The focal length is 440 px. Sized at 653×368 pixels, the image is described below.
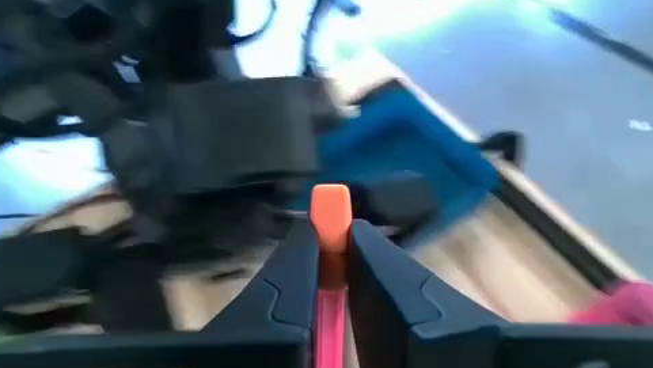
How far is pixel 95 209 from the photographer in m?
0.656

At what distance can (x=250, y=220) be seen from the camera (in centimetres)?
19.0

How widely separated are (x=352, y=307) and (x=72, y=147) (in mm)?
832

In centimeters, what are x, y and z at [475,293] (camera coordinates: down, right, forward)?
(11.8, 15.9, 49.1)

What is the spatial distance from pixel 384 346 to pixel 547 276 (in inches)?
18.99

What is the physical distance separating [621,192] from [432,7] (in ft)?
4.522

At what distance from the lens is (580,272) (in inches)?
19.18

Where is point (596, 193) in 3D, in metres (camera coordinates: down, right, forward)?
(0.031, 0.916, 1.566)

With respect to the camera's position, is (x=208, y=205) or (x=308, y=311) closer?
(x=308, y=311)

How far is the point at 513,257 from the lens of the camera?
509mm

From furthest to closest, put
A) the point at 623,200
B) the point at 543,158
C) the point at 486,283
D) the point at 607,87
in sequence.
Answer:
the point at 607,87
the point at 543,158
the point at 623,200
the point at 486,283

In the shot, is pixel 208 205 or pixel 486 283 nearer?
pixel 208 205

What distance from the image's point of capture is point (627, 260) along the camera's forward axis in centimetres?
141.1

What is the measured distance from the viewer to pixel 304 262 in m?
0.081

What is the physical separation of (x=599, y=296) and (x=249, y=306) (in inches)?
19.87

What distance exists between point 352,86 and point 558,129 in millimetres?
1342

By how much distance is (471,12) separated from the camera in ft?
7.626

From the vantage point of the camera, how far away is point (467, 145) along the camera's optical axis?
547 millimetres

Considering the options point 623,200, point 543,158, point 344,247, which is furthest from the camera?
point 543,158

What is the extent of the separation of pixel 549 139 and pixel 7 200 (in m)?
1.744

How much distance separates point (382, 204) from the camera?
200mm

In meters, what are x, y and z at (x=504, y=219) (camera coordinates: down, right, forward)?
(0.041, 0.209, 0.541)

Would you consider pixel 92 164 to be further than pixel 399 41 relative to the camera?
No
